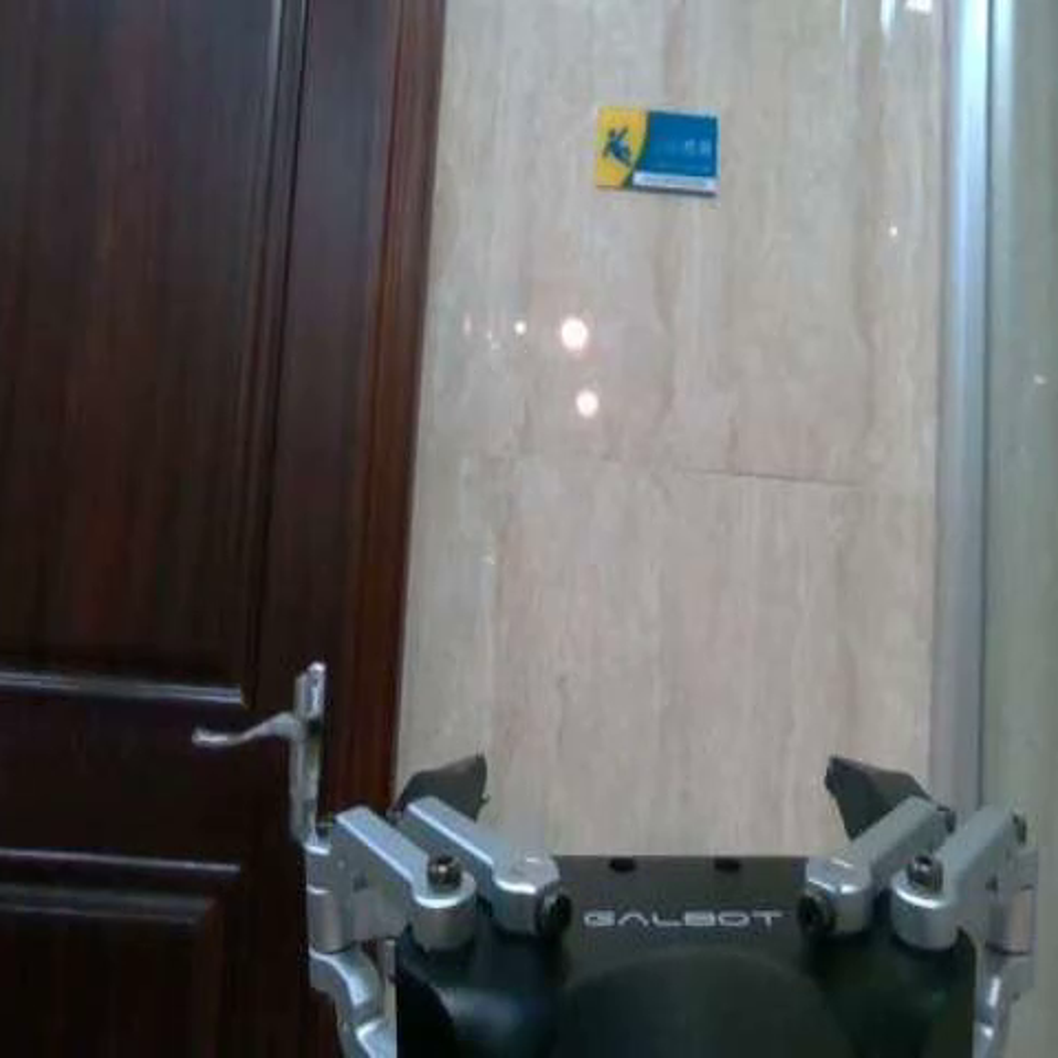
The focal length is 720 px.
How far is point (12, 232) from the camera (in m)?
0.794
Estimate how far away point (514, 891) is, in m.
0.128
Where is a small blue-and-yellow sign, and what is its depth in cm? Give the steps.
Location: (646, 148)
Edges: (598, 145), (716, 155)
Size in pixels = √((716 − 598)² + (155 − 145)²) = 118 px
True size ≈ 11.9 cm
Depth = focal length × true size / size in pixels = 720 × 11.9 / 118 = 72.6 cm
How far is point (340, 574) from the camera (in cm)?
66.8
